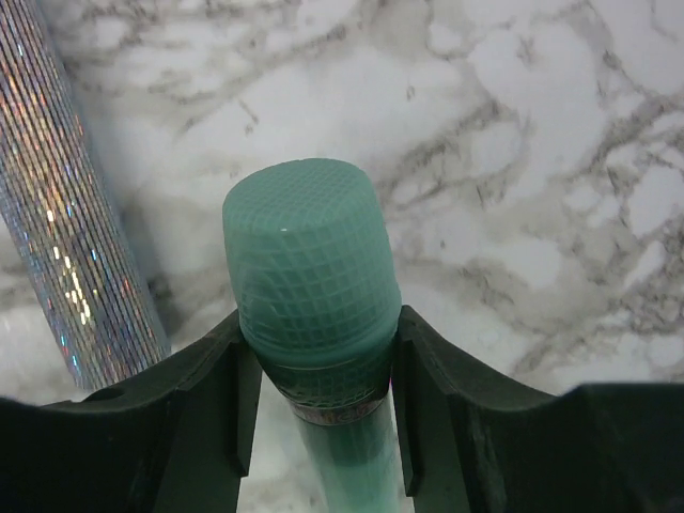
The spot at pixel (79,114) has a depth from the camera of 17 cm.
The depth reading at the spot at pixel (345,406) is 10 cm.
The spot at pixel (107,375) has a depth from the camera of 17 cm.
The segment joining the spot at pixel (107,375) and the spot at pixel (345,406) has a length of 11 cm.
